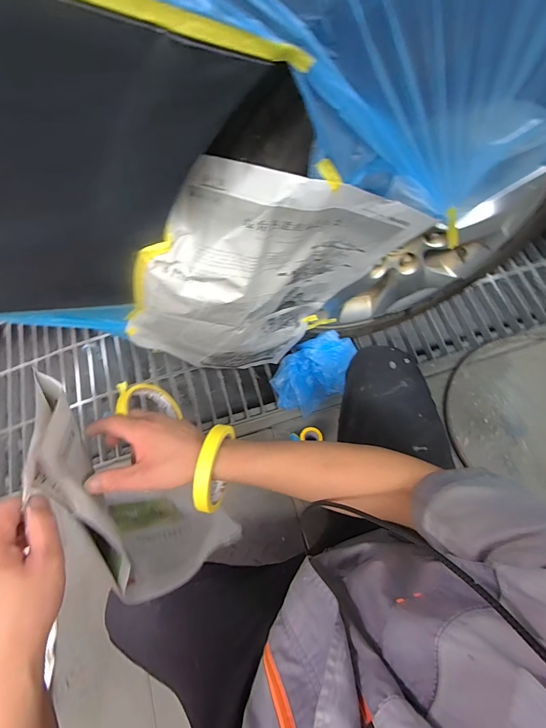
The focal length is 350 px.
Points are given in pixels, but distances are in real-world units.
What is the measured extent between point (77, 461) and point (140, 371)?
572 mm

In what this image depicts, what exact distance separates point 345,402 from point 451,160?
40.3cm

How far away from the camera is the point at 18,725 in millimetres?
252

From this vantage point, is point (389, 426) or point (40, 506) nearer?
point (40, 506)

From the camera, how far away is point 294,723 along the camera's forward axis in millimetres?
258

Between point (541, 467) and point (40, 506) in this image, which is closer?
point (40, 506)

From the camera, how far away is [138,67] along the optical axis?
260mm

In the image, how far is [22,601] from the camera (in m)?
0.267

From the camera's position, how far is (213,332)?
58.5cm

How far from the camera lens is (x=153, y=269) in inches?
17.44

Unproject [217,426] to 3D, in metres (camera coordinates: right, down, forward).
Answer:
(-0.064, 0.072, 0.399)

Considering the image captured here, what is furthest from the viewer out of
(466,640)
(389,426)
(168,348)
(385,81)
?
(168,348)

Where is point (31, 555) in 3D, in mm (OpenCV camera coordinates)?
(-195, 155, 281)

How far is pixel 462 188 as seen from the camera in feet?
1.683

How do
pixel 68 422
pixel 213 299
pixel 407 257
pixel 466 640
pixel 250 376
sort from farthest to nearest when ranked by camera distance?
pixel 250 376
pixel 407 257
pixel 213 299
pixel 68 422
pixel 466 640

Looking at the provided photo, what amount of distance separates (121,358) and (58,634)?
0.635 metres

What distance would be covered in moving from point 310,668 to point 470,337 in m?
0.859

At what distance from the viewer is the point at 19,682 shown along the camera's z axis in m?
0.257

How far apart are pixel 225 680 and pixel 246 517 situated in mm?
342

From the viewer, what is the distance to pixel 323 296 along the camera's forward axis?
2.183ft

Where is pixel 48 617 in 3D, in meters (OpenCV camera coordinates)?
(-0.179, 0.202, 0.277)

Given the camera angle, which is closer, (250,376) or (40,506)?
(40,506)

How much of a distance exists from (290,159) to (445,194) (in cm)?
25.7
